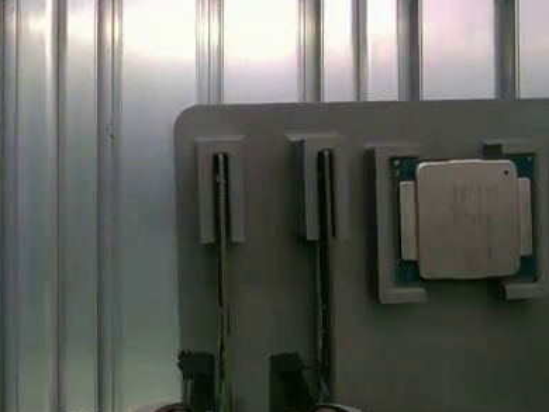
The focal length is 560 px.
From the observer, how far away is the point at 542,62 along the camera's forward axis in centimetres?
23.2

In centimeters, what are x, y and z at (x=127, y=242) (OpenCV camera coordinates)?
(-5.7, 1.4, 21.2)

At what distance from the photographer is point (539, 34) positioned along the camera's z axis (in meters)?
0.23

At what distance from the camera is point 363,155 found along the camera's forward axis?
215mm

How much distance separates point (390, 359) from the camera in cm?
22.1

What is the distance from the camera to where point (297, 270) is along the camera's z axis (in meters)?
0.21

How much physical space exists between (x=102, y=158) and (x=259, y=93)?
0.07 m

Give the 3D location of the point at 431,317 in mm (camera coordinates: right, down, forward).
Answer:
(59, 42, 223)

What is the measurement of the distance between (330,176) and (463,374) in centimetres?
9.8

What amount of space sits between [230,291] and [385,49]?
11.4 cm

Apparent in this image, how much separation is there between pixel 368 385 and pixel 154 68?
14.8 centimetres

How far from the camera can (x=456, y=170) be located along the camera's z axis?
8.16 inches

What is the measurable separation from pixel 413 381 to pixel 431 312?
1.08 inches

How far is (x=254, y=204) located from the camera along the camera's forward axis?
21.1 centimetres

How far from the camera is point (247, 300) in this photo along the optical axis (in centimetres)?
21.2

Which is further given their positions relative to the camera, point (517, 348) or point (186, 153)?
point (517, 348)

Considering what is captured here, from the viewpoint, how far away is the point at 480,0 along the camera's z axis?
8.94 inches

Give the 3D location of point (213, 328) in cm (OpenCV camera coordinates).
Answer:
(-2.3, 4.6, 21.2)

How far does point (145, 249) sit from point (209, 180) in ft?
0.15
